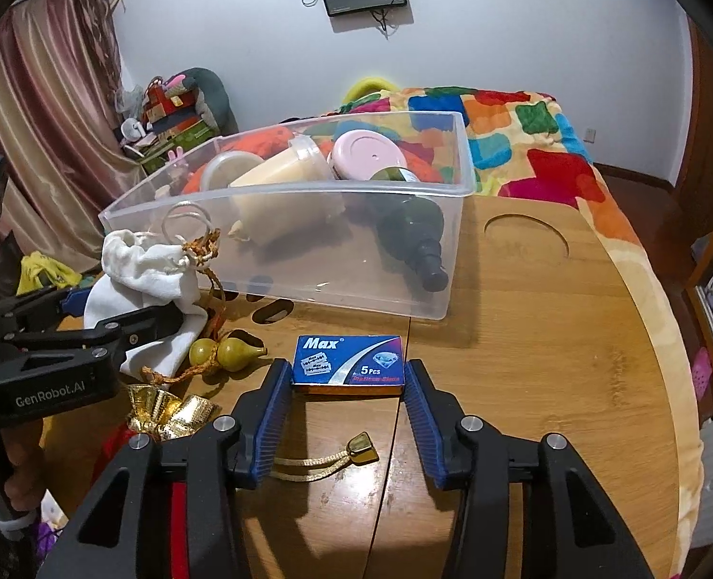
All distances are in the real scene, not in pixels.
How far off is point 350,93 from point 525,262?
1614mm

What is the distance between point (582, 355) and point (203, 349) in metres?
0.19

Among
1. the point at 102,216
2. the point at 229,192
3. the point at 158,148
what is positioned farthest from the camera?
the point at 158,148

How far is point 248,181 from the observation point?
0.18 m

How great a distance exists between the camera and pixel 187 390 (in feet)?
0.44

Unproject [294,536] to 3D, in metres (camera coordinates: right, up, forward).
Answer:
(-0.022, -0.092, 0.079)

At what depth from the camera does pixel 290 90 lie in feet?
4.60

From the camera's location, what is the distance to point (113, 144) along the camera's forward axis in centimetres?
120.8

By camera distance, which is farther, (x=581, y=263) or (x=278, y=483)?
(x=581, y=263)

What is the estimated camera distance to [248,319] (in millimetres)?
167

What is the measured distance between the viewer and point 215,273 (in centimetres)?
17.1

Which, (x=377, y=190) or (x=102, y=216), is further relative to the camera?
(x=102, y=216)

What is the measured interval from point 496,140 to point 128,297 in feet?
2.23

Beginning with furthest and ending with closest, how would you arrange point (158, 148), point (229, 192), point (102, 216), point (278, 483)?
1. point (158, 148)
2. point (102, 216)
3. point (229, 192)
4. point (278, 483)

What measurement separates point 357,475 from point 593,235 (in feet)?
0.81

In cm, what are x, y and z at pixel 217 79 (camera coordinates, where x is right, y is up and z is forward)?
(-81.9, 127.9, 130.1)

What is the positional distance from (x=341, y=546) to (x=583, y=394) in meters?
0.12

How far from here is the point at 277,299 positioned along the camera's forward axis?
17.6 centimetres

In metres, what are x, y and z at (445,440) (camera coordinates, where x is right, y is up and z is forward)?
(0.024, -0.040, 0.069)

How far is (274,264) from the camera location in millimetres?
149

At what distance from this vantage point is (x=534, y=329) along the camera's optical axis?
5.33 inches

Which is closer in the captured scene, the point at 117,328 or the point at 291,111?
the point at 117,328
